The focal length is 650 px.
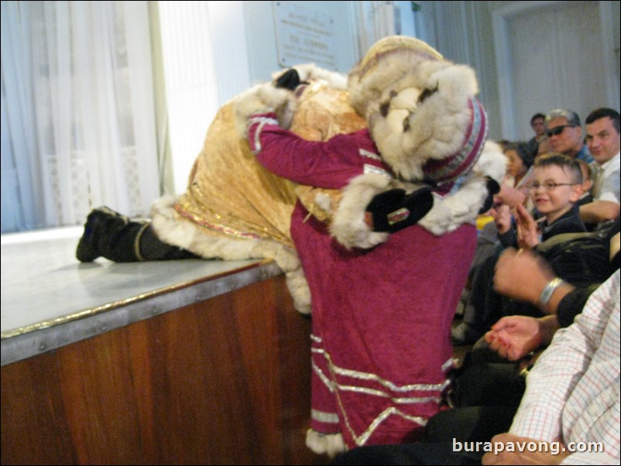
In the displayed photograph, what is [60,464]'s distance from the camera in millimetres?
1296

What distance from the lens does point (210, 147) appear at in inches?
88.0

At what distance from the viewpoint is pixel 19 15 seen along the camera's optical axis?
430 centimetres

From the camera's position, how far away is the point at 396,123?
5.35 ft

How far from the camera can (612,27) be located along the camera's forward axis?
264 inches

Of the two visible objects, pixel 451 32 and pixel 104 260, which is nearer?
pixel 104 260

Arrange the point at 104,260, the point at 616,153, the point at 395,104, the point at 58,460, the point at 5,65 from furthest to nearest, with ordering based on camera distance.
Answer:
the point at 5,65
the point at 616,153
the point at 104,260
the point at 395,104
the point at 58,460

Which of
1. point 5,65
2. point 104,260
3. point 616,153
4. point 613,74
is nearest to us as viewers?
point 104,260

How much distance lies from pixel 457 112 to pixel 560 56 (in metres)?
6.46

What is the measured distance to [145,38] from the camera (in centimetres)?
448

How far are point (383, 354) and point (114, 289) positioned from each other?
0.71m

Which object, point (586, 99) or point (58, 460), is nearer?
point (58, 460)

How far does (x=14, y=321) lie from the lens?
1300 mm

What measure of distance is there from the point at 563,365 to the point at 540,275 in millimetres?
273

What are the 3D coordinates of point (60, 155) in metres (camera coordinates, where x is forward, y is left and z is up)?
(4.38, 1.68, 0.52)

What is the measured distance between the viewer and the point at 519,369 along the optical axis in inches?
59.5

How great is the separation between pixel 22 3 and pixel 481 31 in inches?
203

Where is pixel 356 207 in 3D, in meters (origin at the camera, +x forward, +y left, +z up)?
(1.64, -0.12, 0.07)

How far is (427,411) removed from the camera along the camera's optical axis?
1686 millimetres

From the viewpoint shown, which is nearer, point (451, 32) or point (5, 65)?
point (5, 65)

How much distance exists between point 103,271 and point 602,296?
5.45 ft

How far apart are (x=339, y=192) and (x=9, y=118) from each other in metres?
3.31

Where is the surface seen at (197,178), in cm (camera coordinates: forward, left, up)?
(227, 39, 19)
